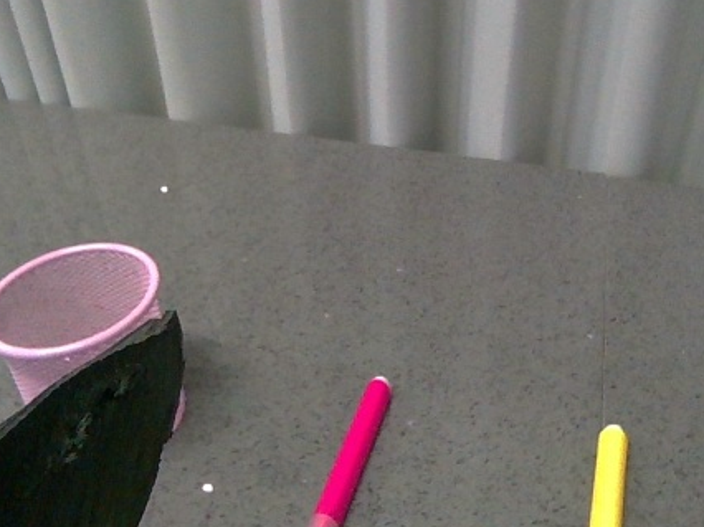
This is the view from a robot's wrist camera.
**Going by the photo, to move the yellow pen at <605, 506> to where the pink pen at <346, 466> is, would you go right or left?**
left

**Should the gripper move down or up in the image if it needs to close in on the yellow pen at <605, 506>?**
down

